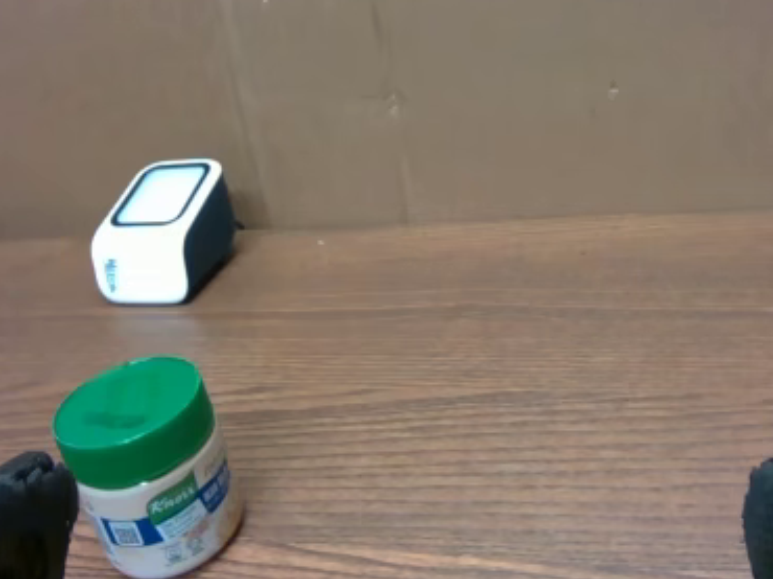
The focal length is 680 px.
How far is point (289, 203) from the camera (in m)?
0.693
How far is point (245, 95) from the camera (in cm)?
65.0
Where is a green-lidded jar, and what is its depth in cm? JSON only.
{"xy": [132, 423], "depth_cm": 29.0}
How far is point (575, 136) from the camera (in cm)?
59.8
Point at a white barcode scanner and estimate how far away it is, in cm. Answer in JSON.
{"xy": [161, 247], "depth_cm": 55.5}
